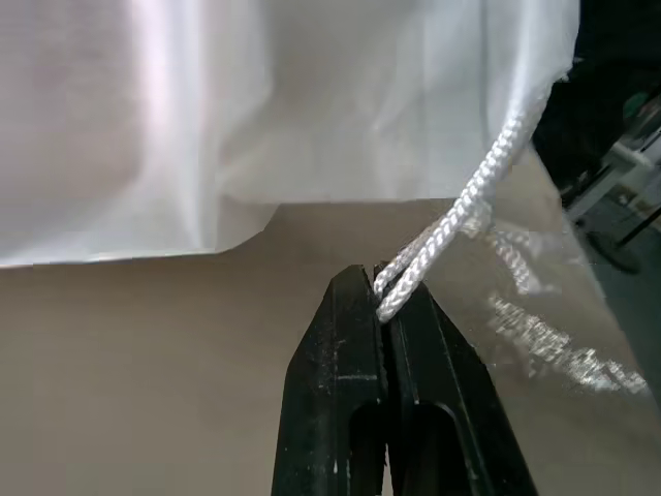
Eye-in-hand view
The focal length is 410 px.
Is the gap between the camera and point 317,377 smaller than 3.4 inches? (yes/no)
Yes.
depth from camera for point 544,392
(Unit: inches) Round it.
6
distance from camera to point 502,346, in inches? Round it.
7
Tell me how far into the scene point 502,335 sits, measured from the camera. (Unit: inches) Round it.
7
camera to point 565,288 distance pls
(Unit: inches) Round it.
9
